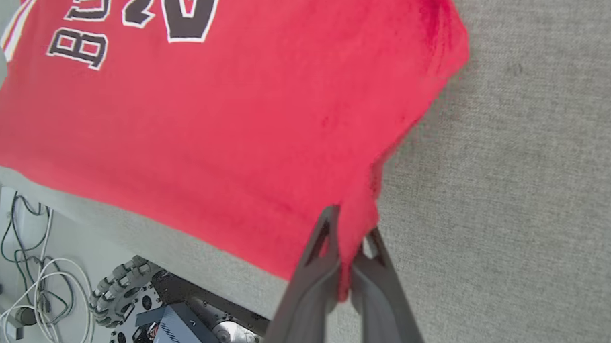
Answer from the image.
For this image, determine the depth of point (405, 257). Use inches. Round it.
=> ~6 inches
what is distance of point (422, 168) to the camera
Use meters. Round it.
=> ~0.16 meters
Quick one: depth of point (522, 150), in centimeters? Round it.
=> ~13 centimeters
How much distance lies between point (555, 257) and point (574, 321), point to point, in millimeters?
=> ~28 millimeters
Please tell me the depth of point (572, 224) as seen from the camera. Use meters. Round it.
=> ~0.12 meters
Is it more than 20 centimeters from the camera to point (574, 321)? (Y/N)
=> N
